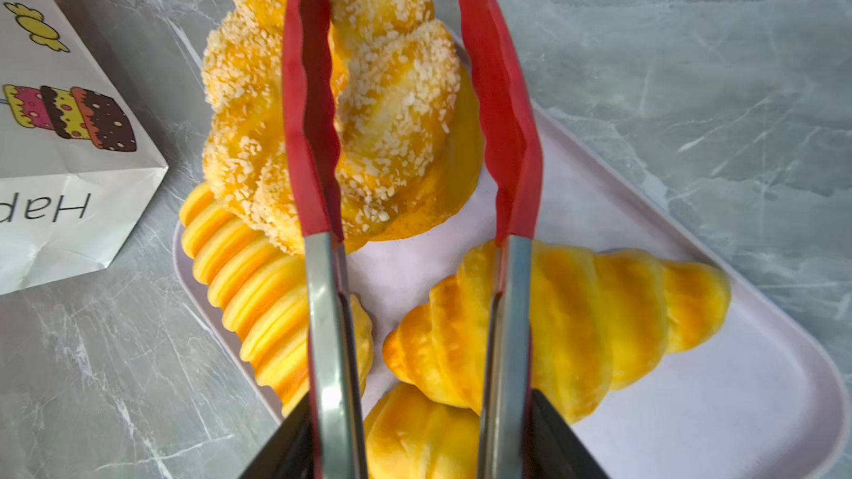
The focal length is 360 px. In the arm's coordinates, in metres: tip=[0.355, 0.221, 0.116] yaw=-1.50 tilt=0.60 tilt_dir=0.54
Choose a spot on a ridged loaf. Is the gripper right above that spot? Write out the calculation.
Ridged loaf: pixel (252, 292)
Spot straight below the gripper: (466, 345)
Gap right in the image: about -0.111 m
Gap up in the image: about 0.015 m
Image right, in the arm's axes = (cos(yaw), sin(yaw)) = (cos(-1.50), sin(-1.50)) = (0.071, -0.997)
Image up, in the arm's axes = (-sin(yaw), cos(yaw)) = (0.997, 0.071)
Move = gap right * image right + gap up * image up = -0.111 * (0.071, -0.997) + 0.015 * (0.997, 0.071) = (0.007, 0.112) m
Target = tip + move = (0.355, 0.221) + (0.007, 0.112) = (0.362, 0.333) m
Distance to move = sqrt(0.007^2 + 0.112^2) = 0.112 m
Lined up (within 0.02 m)? 0.112 >= 0.02, so no
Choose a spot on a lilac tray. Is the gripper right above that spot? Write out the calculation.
Lilac tray: pixel (724, 418)
Spot straight below the gripper: (466, 345)
Gap right in the image: about 0.107 m
Gap up in the image: about -0.033 m
Image right, in the arm's axes = (cos(yaw), sin(yaw)) = (cos(-1.50), sin(-1.50)) = (0.071, -0.997)
Image up, in the arm's axes = (-sin(yaw), cos(yaw)) = (0.997, 0.071)
Move = gap right * image right + gap up * image up = 0.107 * (0.071, -0.997) + (-0.033) * (0.997, 0.071) = (-0.025, -0.109) m
Target = tip + move = (0.355, 0.221) + (-0.025, -0.109) = (0.330, 0.112) m
Distance to move = sqrt((-0.025)^2 + (-0.109)^2) = 0.112 m
Lined up (within 0.02 m)? 0.112 >= 0.02, so no
